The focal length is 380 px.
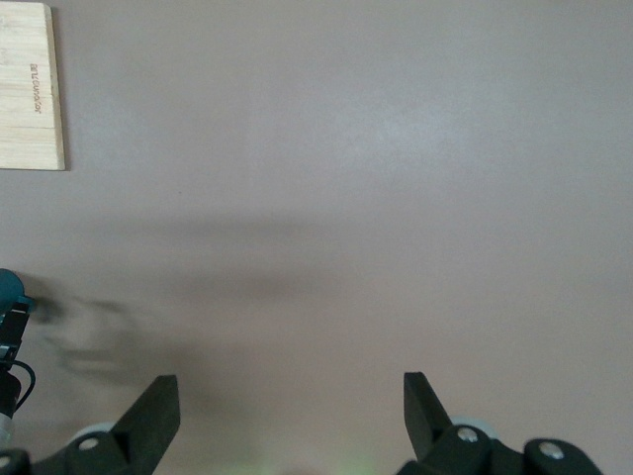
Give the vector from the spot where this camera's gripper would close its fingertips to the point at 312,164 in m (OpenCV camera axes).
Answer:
(0.000, -0.176, 0.433)

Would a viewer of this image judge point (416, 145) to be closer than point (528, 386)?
Yes

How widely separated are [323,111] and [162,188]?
283 mm

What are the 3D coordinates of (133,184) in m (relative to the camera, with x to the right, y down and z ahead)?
(-0.298, -0.087, 0.610)

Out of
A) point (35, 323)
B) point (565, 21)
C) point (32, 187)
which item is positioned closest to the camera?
point (565, 21)

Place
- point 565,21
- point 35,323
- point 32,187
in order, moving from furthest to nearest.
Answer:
point 35,323, point 32,187, point 565,21

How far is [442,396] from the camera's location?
66.0cm

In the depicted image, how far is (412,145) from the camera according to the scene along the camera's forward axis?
1.927 ft

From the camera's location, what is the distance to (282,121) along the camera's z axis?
23.10 inches

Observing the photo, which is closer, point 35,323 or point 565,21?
point 565,21

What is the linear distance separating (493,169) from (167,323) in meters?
0.588

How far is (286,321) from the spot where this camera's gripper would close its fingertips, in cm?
48.8

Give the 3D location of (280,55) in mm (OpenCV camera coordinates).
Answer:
(-58, -274, 570)

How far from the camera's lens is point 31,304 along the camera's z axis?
61.9 centimetres

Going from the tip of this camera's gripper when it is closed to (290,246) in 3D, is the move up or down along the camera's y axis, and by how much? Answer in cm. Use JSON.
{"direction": "up", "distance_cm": 4.7}

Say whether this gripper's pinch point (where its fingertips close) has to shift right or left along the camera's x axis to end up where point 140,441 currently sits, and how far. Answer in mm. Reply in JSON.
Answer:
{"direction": "left", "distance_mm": 44}

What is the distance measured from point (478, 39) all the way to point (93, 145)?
610 millimetres

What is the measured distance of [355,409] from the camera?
2.196 feet

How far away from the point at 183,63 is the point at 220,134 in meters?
0.116

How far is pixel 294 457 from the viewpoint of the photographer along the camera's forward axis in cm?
69.1

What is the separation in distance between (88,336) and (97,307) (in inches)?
2.31

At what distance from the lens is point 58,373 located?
673 mm

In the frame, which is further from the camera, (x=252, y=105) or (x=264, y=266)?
(x=264, y=266)

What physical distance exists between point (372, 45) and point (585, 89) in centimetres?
32.5

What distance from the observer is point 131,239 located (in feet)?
2.055

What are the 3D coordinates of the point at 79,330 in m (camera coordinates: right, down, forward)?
(-0.415, 0.158, 0.657)

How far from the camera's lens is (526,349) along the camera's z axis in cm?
64.1
